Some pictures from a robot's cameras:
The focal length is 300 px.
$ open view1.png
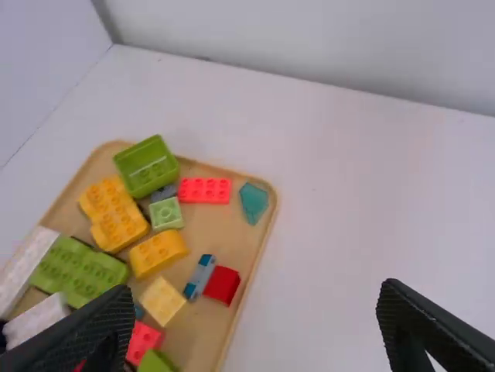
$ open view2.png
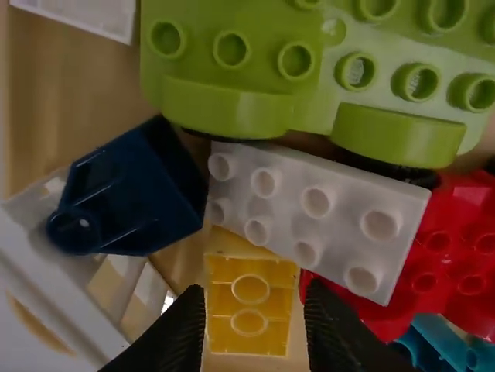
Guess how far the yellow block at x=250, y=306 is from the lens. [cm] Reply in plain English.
Roughly 10.4 cm from the viewpoint.

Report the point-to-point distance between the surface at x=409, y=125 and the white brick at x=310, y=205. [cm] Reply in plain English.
The distance is about 3.2 cm.

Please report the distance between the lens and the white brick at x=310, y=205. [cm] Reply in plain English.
I'd estimate 8.2 cm.

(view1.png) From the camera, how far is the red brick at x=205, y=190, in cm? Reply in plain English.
37.3 cm, roughly.

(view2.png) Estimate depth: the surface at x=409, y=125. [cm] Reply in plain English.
7.3 cm from the camera.

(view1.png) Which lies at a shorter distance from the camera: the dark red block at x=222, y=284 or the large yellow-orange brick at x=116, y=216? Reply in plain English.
It's the dark red block.

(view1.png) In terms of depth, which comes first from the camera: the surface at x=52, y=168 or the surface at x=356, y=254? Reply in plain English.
The surface at x=356, y=254 sits closer.

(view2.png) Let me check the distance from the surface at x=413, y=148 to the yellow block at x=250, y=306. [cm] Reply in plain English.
The distance is about 7.1 cm.

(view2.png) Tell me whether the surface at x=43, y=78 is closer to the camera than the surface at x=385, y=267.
no

